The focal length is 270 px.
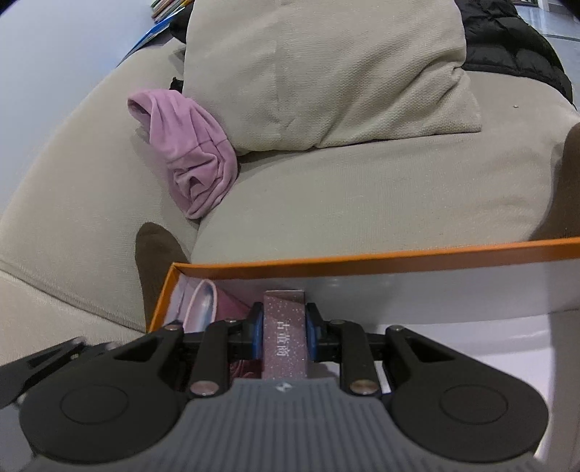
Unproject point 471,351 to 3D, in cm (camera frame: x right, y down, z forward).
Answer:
(12.8, 7.1, 14.6)

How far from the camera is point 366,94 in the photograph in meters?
0.235

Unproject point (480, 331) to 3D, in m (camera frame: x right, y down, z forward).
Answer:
(0.136, 0.058, 0.148)

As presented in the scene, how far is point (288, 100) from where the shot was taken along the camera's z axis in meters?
0.259

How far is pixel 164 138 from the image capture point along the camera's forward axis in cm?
30.9

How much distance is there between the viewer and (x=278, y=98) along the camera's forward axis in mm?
260

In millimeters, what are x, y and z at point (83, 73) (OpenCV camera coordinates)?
(-525, -453, 452)

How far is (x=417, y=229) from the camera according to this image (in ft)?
0.682

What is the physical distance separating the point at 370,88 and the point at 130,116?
0.367 m

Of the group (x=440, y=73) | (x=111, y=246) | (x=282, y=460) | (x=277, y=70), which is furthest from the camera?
(x=111, y=246)

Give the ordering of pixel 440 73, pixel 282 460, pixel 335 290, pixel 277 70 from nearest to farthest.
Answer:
pixel 282 460
pixel 335 290
pixel 440 73
pixel 277 70

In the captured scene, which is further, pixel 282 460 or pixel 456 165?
pixel 456 165

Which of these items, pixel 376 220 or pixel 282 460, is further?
pixel 376 220

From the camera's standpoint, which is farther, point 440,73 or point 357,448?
point 440,73

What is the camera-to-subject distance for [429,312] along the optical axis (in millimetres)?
152

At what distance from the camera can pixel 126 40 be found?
0.553 m

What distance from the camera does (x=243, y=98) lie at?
0.889 feet

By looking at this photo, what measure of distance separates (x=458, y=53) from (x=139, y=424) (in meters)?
0.344

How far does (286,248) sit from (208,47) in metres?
0.272

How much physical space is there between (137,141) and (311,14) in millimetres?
304

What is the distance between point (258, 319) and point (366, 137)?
224 millimetres

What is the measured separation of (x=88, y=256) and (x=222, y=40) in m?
0.328

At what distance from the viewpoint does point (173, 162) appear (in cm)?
31.8
